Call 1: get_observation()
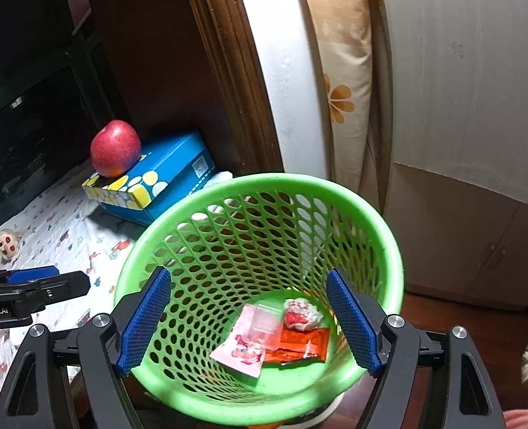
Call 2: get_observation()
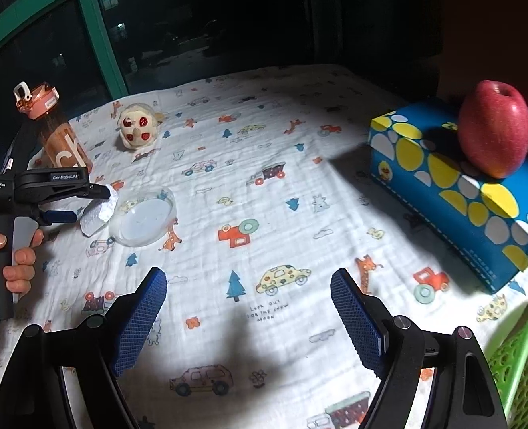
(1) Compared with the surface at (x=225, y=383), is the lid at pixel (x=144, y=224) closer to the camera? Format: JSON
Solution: {"estimate": false}
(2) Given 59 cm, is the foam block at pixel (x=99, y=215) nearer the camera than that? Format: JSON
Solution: {"estimate": true}
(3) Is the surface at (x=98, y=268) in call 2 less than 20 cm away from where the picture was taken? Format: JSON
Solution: {"estimate": false}
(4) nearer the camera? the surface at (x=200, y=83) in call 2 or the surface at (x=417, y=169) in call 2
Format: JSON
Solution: {"estimate": "surface at (x=417, y=169) in call 2"}
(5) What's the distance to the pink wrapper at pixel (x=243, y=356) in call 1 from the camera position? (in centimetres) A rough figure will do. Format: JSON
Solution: {"estimate_cm": 32}
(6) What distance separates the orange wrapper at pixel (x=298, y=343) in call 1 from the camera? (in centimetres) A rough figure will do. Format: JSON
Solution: {"estimate_cm": 34}
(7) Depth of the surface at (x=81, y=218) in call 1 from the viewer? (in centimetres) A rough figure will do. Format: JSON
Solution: {"estimate_cm": 46}
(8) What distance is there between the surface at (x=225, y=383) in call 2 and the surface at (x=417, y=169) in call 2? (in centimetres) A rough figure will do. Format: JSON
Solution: {"estimate_cm": 25}
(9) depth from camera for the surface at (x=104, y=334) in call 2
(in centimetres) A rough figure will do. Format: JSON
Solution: {"estimate_cm": 6}
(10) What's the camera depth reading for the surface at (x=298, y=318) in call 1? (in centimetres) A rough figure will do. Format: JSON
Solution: {"estimate_cm": 36}
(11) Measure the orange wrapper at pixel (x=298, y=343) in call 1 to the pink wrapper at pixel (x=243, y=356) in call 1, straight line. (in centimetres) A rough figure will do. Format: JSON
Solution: {"estimate_cm": 9}
